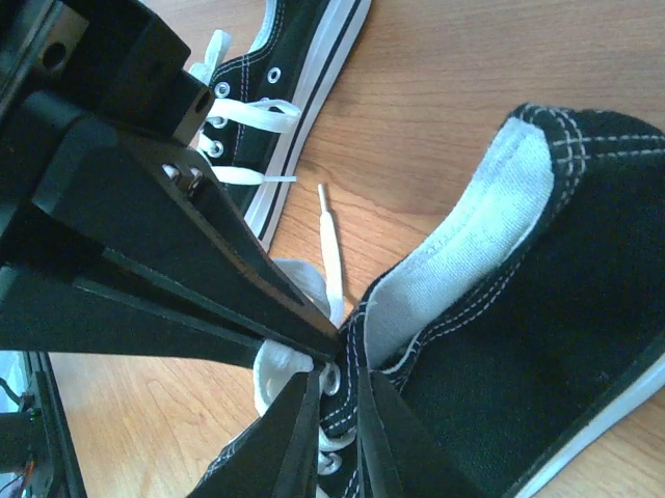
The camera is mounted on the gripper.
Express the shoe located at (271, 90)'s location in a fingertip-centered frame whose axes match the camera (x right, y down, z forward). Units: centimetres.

(-3.5, -12.2, 13.2)

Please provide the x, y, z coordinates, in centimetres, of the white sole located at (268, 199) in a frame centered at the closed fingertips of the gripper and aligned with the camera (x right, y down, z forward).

(-3.9, -6.2, 14.3)

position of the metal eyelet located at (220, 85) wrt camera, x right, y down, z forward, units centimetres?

(-6.6, -9.6, 23.8)

